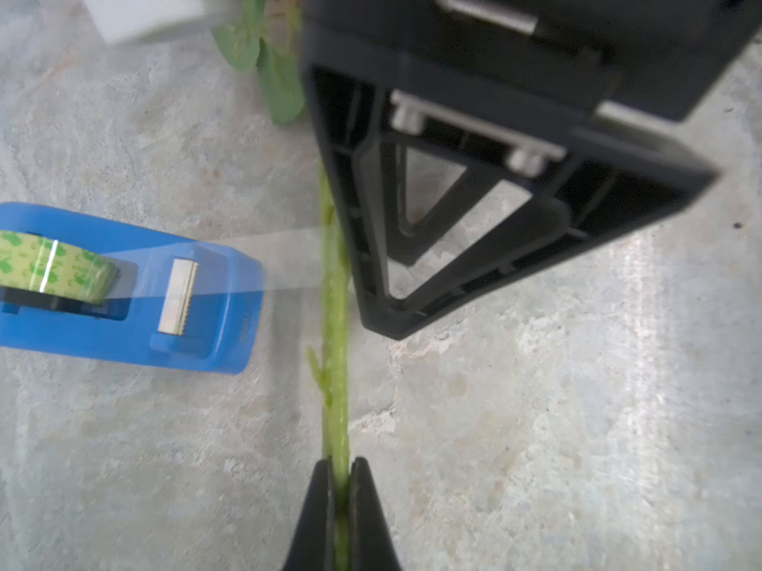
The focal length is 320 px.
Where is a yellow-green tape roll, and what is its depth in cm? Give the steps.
Position in the image: (27, 262)
Edges: (43, 292), (53, 240)
Size in the image = sqrt((53 - 43)**2 + (292 - 240)**2) = 53 px
Real size ~ 1.8 cm
Depth = focal length * real size / size in the image = 320 * 1.8 / 53 = 10.9 cm
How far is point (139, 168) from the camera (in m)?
0.180
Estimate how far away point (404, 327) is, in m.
0.102
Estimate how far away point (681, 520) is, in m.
0.109
